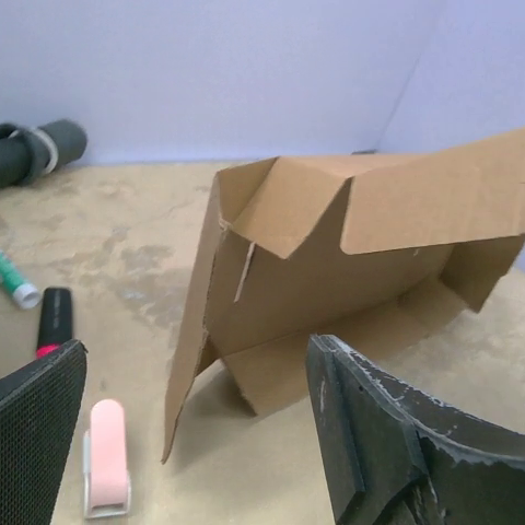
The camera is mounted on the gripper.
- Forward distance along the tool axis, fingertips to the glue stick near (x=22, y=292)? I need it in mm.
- ~168 millimeters
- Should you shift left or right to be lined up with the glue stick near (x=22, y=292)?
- left
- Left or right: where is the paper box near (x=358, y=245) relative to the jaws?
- right
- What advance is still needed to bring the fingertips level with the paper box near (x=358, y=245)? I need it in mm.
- ~94 millimeters
